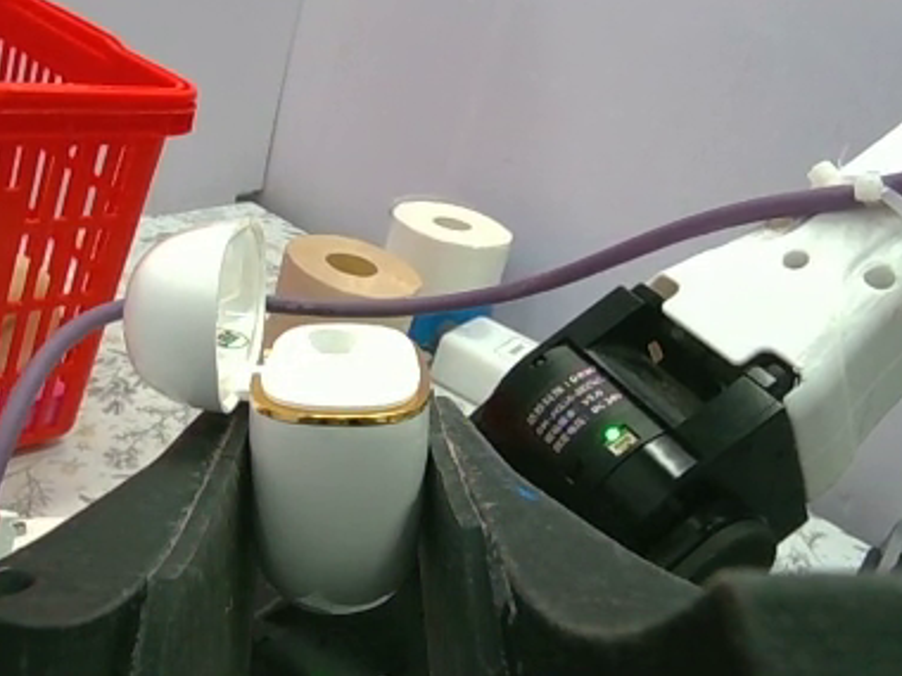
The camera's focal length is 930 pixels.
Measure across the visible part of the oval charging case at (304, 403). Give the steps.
Actual size: about 5.1 cm
Opposite edges: (196, 231), (410, 570)
Size in pixels = sqrt((410 - 196)^2 + (570 - 231)^2) = 401 px
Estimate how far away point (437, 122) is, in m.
0.96
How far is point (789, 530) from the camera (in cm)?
25.8
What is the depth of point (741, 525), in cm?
23.0
